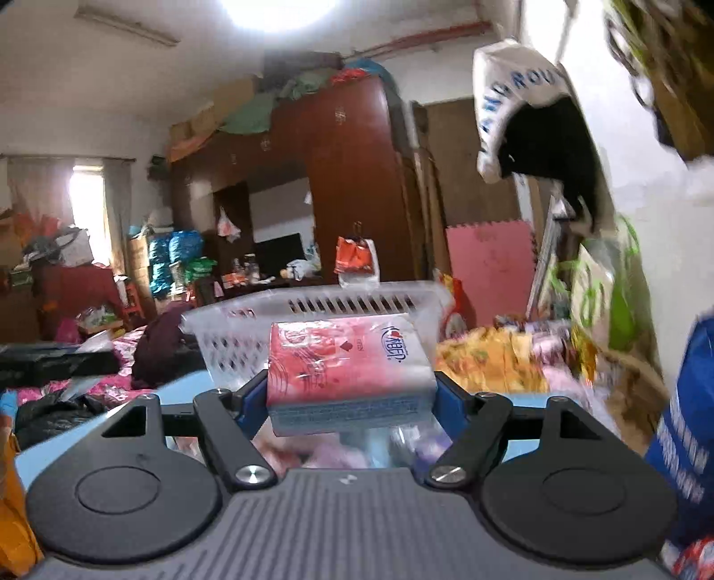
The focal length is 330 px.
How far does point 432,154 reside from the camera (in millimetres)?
2712

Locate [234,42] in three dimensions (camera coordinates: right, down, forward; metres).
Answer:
(-1.149, -2.482, 2.371)

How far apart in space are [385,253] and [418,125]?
127.8cm

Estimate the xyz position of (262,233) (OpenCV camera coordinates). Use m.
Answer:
(-0.989, -0.711, 3.518)

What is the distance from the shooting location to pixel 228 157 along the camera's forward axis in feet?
9.786

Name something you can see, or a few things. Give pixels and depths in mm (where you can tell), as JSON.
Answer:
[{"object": "dark wooden wardrobe", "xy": [348, 187], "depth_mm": 2548}, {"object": "basket", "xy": [312, 308], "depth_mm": 475}, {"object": "blue bag", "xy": [682, 428]}]

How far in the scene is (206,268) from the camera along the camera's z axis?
312.5 cm

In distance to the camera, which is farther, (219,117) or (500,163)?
(219,117)

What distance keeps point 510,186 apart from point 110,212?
4.176m

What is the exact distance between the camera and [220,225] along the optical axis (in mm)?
3210

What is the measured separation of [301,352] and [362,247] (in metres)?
2.444

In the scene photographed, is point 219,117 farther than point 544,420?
Yes

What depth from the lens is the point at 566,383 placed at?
2.491 ft

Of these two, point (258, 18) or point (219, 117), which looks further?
point (219, 117)

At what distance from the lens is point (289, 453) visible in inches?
8.79

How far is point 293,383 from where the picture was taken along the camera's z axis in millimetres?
116

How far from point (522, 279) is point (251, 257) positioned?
2625 mm

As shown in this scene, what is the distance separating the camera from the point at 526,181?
248.8 centimetres
